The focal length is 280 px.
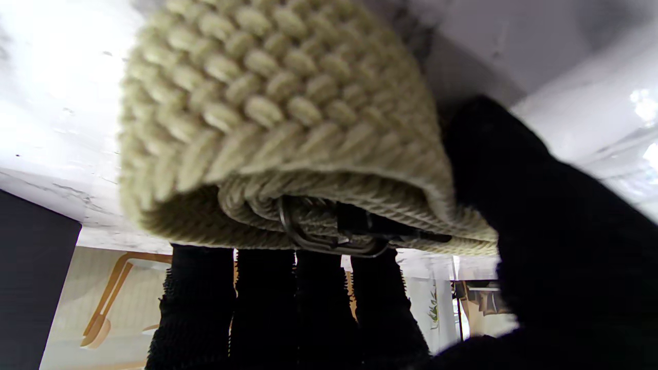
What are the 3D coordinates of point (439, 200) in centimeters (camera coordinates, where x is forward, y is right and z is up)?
(6.7, 2.8, -0.3)

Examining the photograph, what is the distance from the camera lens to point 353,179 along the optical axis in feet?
0.207

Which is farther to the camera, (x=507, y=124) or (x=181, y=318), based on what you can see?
(x=181, y=318)

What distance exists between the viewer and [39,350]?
0.670ft

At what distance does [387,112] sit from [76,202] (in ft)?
0.721

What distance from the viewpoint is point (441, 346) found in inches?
49.61

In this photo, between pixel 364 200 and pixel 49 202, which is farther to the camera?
pixel 49 202

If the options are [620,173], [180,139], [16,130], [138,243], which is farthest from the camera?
[138,243]

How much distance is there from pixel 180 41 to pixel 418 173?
2.16 inches

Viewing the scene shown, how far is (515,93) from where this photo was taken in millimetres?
76

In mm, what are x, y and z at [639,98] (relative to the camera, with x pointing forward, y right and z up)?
(77, 89, 25)

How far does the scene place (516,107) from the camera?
8.2 cm

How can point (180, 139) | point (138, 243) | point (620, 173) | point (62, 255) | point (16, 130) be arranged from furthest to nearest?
1. point (138, 243)
2. point (62, 255)
3. point (620, 173)
4. point (16, 130)
5. point (180, 139)

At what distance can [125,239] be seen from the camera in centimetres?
31.2

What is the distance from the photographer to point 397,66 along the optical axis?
6.1cm

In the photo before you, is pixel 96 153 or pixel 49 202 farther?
pixel 49 202

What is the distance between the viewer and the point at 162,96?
0.181 ft

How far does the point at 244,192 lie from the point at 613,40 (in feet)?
0.292

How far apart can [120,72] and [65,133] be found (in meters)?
0.052

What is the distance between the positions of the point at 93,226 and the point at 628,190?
1.268 ft

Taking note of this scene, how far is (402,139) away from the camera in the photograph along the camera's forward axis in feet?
0.189

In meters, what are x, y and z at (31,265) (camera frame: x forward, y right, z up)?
(0.192, -0.203, -0.054)

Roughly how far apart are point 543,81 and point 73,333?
2.064 feet
